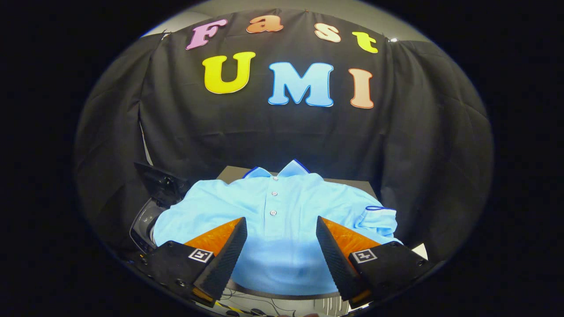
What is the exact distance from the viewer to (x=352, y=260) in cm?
6.2

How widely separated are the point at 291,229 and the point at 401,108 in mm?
931

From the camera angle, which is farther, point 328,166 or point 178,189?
point 328,166

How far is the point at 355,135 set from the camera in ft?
2.651

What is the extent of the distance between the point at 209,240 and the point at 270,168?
0.866m

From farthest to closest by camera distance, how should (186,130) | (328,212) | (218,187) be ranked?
1. (186,130)
2. (218,187)
3. (328,212)

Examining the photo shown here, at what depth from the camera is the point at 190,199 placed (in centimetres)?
21.0

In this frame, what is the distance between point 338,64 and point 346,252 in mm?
922

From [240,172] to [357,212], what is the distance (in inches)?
11.38

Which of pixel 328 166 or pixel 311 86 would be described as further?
pixel 328 166

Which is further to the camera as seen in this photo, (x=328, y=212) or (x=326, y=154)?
(x=326, y=154)

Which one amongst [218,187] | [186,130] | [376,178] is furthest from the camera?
[376,178]

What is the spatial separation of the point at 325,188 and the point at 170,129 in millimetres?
962

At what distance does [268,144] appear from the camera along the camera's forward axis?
865mm

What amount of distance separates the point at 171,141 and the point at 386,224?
3.598ft

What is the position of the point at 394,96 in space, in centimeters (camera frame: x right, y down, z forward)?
(68.4, -49.0, 61.0)

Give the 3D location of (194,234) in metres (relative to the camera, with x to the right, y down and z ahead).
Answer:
(-0.131, 0.115, 0.153)

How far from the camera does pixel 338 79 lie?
64.0 cm

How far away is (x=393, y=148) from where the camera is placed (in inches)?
27.53

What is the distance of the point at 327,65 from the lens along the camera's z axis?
1.960 feet

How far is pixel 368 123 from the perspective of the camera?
75.9cm

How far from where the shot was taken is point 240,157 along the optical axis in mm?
900

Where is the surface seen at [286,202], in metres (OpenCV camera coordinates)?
(0.001, 0.075, 0.241)
